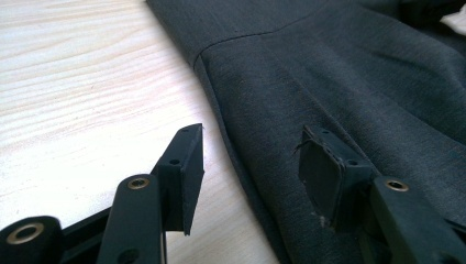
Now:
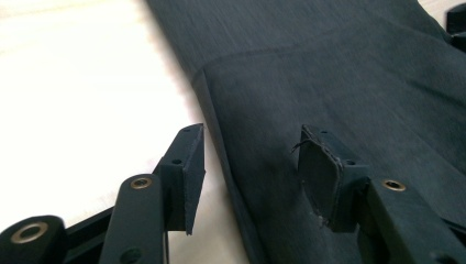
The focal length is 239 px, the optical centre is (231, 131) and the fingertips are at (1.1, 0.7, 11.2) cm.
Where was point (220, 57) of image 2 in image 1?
[213, 44]
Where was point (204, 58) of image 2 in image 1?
[200, 46]
